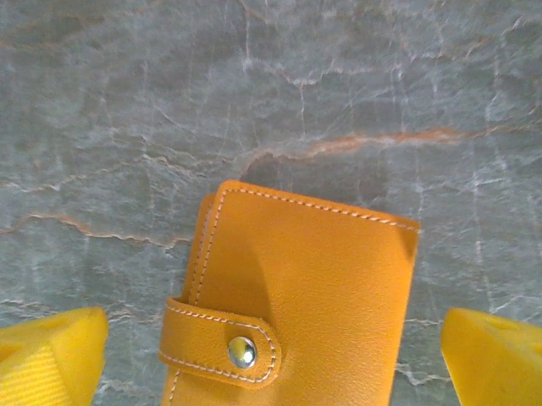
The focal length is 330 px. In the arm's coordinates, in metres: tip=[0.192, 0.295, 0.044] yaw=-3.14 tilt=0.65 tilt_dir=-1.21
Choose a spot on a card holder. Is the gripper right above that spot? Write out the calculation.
Card holder: at (296, 296)
Going straight down, the gripper lands at: (285, 316)
Offset right in the image ≈ 0.003 m
Offset up in the image ≈ 0.006 m
Image right, in the arm's axes = (cos(yaw), sin(yaw)) = (cos(-3.14), sin(-3.14)) = (-1.000, -0.002)
Image up, in the arm's axes = (-sin(yaw), cos(yaw)) = (0.002, -1.000)
Move = offset right × image right + offset up × image up = 0.003 × (-1.000, -0.002) + 0.006 × (0.002, -1.000) = (-0.003, -0.006) m
New position = tip + move = (0.192, 0.295) + (-0.003, -0.006) = (0.189, 0.289) m
Length of the move = √((-0.003)² + (-0.006)²) = 0.007 m
Lined up (within 0.02 m)? 0.007 < 0.02, so yes
